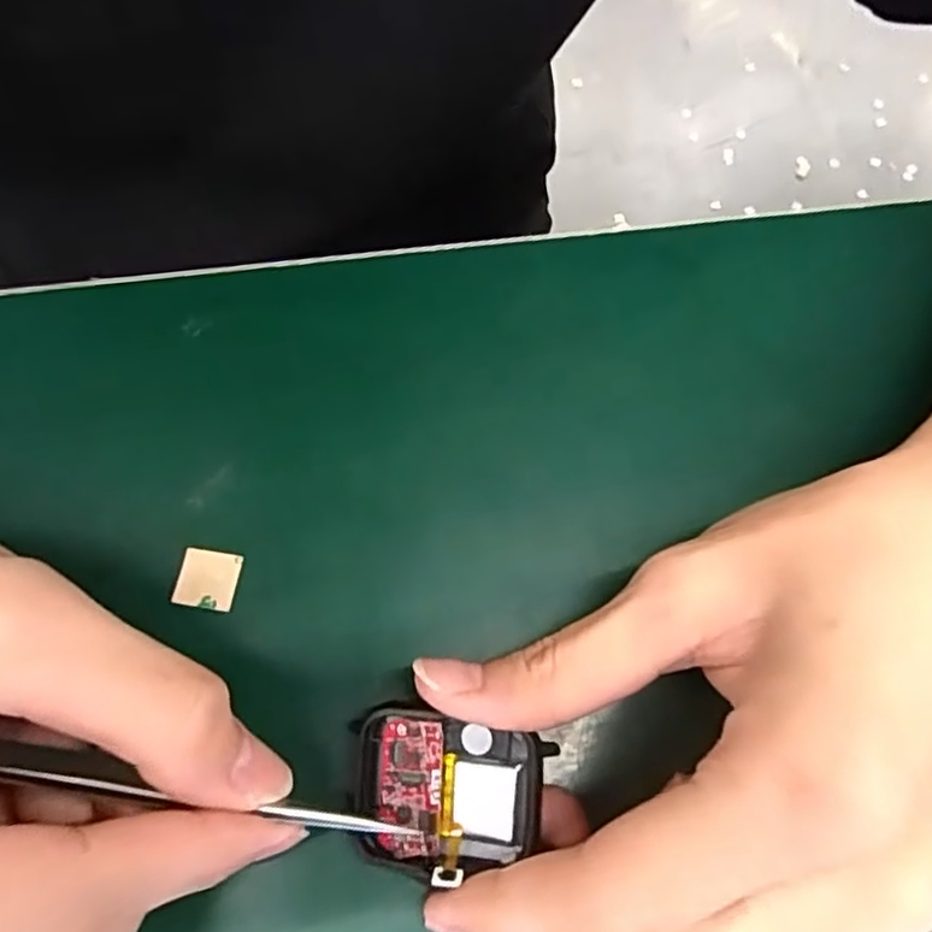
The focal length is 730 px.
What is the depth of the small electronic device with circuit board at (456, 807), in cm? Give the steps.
Edges: (359, 753), (559, 753)
Real size ≈ 4.7 cm
Size in pixels = 559 - 359 = 200 px
Distance from the camera = focal length · real size / size in pixels = 730 · 4.7 / 200 = 17.2 cm
